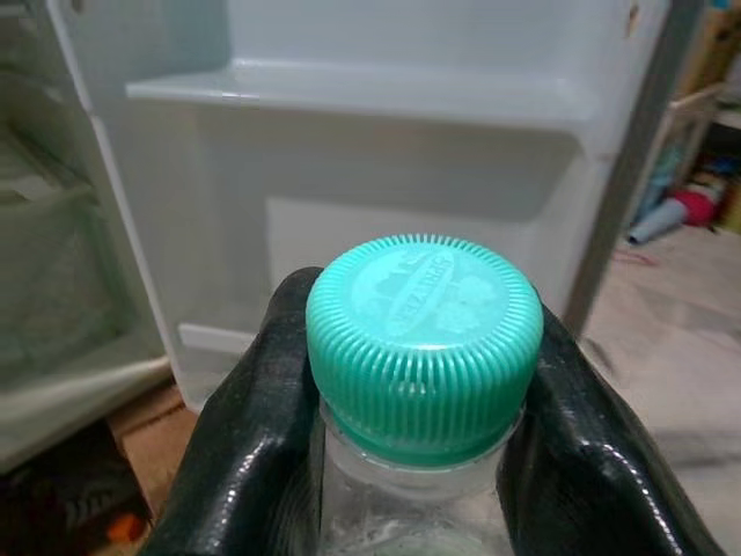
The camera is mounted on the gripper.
the green cap at (425, 323) width across	30 mm
